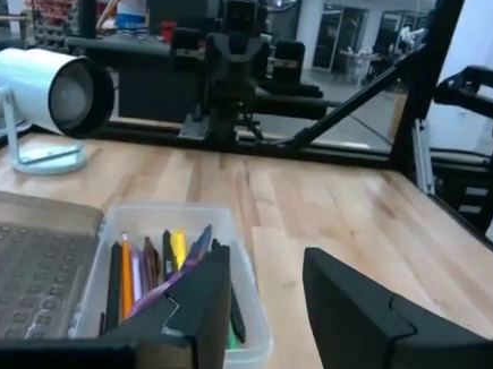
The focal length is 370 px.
Relative to the gripper, the yellow highlighter is on the left.
In the gripper's forward direction, the gap from the tips to the yellow highlighter measures 11 inches.
